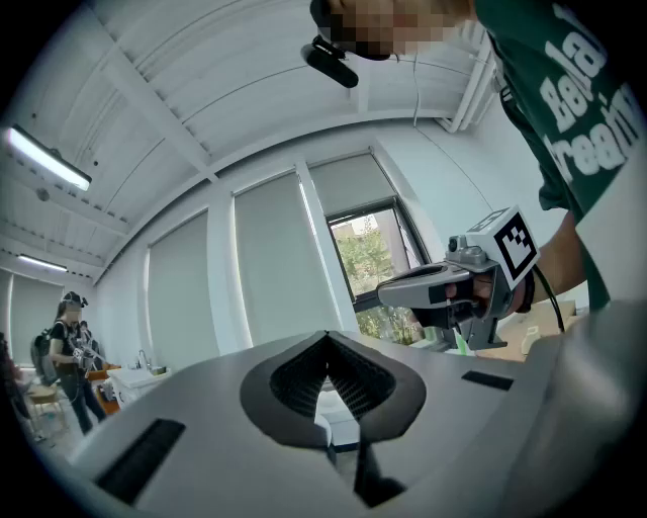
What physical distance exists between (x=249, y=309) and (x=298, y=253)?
1.992 ft

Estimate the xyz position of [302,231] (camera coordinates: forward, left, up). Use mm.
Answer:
(1219, 186, 232)

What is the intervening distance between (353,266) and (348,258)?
0.277ft

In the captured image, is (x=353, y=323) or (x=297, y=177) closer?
(x=353, y=323)

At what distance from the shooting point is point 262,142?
1.076 m

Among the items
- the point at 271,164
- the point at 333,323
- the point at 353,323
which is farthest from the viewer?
the point at 271,164

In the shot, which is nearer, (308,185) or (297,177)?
(308,185)

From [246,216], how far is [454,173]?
200.1cm

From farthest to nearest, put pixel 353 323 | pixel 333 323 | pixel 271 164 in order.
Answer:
pixel 271 164
pixel 333 323
pixel 353 323

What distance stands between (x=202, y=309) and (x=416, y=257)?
1.983 meters

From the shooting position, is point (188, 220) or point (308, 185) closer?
point (308, 185)

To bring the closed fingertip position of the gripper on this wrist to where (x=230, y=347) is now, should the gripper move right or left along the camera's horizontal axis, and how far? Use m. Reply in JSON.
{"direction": "left", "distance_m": 0.698}

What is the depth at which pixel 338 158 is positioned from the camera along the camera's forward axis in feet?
4.480

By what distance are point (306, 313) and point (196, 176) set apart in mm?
1593

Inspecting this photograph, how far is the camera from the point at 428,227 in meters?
1.035

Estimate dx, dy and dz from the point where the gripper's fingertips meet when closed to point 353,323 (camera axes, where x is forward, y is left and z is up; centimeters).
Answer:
(76.4, -15.9, -33.1)

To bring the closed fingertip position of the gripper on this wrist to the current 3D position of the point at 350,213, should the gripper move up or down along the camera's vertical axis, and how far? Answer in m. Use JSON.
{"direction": "up", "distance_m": 0.459}

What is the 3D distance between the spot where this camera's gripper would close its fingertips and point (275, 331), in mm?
1146

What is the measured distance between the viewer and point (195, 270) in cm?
123.4

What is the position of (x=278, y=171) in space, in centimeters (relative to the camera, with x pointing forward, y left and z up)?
(133.2, 45.9, 86.1)

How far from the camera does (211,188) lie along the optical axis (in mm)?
1234

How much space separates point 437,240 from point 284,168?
4.815 feet

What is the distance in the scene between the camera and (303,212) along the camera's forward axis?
4.117 feet

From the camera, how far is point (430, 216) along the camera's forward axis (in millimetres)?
989

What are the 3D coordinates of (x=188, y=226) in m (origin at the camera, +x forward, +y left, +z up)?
(1.356, 1.542, 0.379)

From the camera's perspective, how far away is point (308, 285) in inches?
44.14

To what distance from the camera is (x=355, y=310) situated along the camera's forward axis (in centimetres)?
114.6
